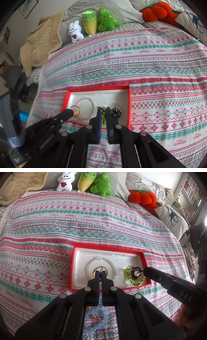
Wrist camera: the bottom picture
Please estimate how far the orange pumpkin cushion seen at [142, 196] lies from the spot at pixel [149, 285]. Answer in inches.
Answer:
29.8
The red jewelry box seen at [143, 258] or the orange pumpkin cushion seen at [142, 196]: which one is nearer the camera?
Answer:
red jewelry box
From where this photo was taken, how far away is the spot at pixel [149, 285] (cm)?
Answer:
20.9
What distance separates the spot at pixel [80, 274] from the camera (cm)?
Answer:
14.4
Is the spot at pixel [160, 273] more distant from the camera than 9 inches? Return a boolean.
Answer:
False
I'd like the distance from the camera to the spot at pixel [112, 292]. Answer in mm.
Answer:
75
